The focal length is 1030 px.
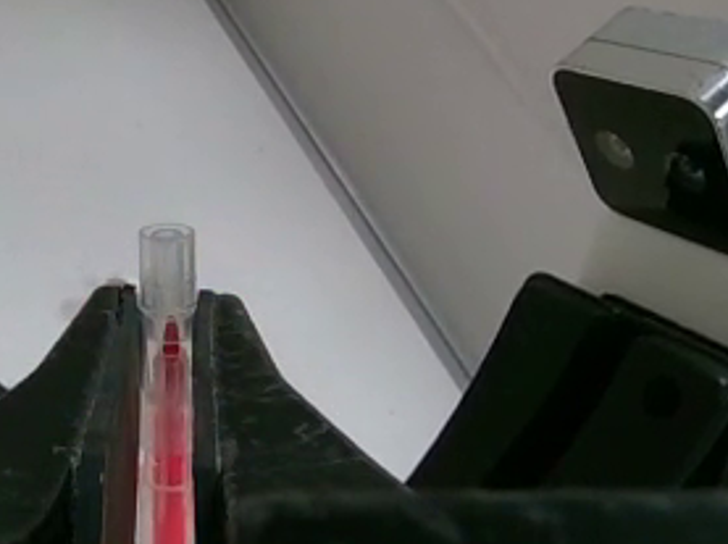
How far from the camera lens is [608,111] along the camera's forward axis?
211 mm

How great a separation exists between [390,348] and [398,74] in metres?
0.244

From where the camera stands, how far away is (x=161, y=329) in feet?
0.432

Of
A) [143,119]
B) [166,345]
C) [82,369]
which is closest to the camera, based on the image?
[82,369]

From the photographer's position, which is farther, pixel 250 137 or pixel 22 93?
pixel 250 137

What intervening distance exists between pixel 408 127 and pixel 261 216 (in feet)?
0.597

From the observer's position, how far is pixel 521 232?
86.4 cm

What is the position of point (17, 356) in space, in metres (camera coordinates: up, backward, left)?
(-0.047, -0.562, 0.195)

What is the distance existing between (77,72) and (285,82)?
10.30 inches

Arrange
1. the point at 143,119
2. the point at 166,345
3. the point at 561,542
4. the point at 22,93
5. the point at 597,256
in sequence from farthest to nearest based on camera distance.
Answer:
1. the point at 143,119
2. the point at 22,93
3. the point at 597,256
4. the point at 166,345
5. the point at 561,542

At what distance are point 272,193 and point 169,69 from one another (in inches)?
5.05

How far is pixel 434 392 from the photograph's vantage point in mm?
816

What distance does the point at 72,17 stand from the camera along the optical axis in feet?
2.457

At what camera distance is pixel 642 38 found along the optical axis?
21.0 cm

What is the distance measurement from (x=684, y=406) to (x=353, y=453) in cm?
12.0

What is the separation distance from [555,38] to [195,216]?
31.7 centimetres

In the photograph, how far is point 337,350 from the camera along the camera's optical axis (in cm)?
75.9

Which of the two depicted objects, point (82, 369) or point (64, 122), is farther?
point (64, 122)

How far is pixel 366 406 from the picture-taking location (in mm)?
751

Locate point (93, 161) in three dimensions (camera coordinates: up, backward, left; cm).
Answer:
(7.6, -68.5, 18.5)

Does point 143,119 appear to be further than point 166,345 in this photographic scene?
Yes

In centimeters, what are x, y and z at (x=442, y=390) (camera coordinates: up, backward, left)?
(-9.1, -82.6, -5.9)

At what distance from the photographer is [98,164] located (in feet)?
2.250
